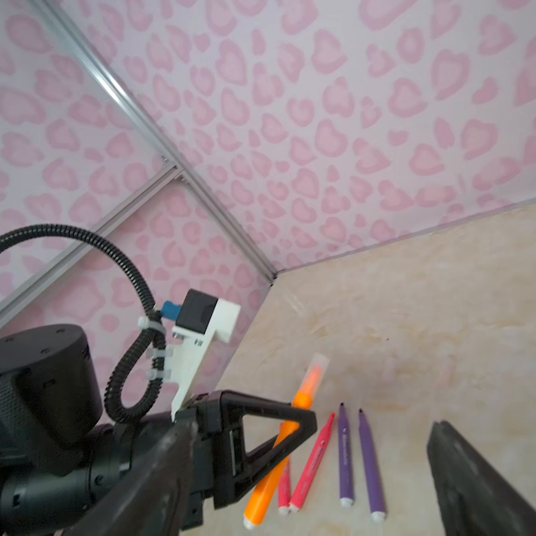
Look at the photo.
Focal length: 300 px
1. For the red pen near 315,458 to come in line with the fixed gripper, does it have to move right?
Nope.
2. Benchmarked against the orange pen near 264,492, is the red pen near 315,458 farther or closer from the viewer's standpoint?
farther
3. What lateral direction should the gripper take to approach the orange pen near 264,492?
left
